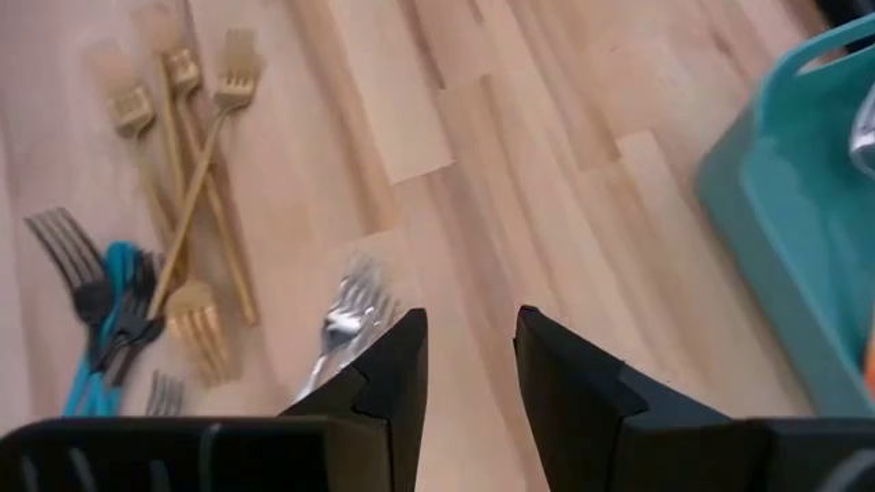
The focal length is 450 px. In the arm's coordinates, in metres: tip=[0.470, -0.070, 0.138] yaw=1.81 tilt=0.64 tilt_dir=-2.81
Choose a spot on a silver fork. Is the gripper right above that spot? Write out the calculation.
Silver fork: at (360, 315)
Where the gripper would land: (472, 350)
Gap right in the picture: about -0.062 m
Gap up in the picture: about 0.019 m
Picture right, in the arm's axes = (cos(yaw), sin(yaw)) = (cos(1.81), sin(1.81)) = (-0.237, 0.972)
Picture up, in the arm's axes = (-sin(yaw), cos(yaw)) = (-0.972, -0.237)
Move = gap right * picture right + gap up * picture up = -0.062 * (-0.237, 0.972) + 0.019 * (-0.972, -0.237) = (-0.004, -0.065) m
New position = tip + move = (0.470, -0.070) + (-0.004, -0.065) = (0.466, -0.135) m
Distance to move = sqrt((-0.004)^2 + (-0.065)^2) = 0.065 m
Lined up (within 0.02 m)? 0.065 >= 0.02, so no
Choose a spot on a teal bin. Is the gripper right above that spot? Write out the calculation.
Teal bin: at (785, 193)
Where the gripper would land: (472, 350)
Gap right in the picture: about 0.181 m
Gap up in the picture: about 0.087 m
Picture right, in the arm's axes = (cos(yaw), sin(yaw)) = (cos(1.81), sin(1.81)) = (-0.237, 0.972)
Picture up, in the arm's axes = (-sin(yaw), cos(yaw)) = (-0.972, -0.237)
Move = gap right * picture right + gap up * picture up = 0.181 * (-0.237, 0.972) + 0.087 * (-0.972, -0.237) = (-0.127, 0.155) m
New position = tip + move = (0.470, -0.070) + (-0.127, 0.155) = (0.343, 0.085) m
Distance to move = sqrt((-0.127)^2 + 0.155^2) = 0.200 m
Lined up (within 0.02 m)? 0.200 >= 0.02, so no
